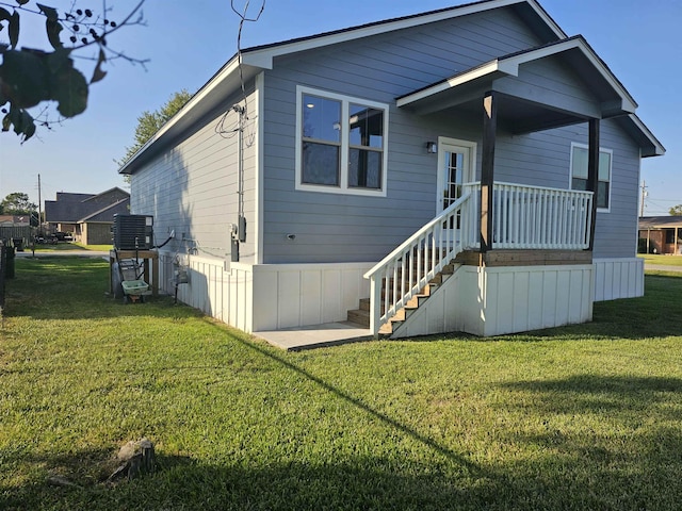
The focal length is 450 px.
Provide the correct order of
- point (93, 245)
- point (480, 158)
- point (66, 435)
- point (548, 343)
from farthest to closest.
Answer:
point (93, 245) > point (480, 158) > point (548, 343) > point (66, 435)

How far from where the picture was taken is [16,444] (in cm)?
271

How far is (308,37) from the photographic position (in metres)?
5.93

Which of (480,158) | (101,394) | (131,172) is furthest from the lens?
(131,172)

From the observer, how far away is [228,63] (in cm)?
588

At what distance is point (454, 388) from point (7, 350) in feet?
15.3

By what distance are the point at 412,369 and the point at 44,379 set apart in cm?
334

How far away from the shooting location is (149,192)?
42.4ft

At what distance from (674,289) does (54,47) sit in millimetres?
14563

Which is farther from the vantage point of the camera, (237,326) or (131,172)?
(131,172)

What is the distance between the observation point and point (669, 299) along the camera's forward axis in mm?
9953

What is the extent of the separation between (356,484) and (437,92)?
565 centimetres

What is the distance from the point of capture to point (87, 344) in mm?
5152

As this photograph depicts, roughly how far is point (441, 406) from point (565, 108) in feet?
18.0

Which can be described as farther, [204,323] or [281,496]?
[204,323]

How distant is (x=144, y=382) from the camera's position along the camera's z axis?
12.8 feet

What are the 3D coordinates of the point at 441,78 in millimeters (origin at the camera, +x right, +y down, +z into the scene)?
(1751, -3085, 7773)

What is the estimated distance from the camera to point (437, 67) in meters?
7.73

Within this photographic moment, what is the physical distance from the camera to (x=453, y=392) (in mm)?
3764

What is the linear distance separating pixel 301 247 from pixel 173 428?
3.69 m

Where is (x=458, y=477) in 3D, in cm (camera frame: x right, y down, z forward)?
(64, 121, 243)

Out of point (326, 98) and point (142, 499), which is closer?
point (142, 499)

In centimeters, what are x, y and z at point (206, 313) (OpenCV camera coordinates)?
(-229, 99, 759)
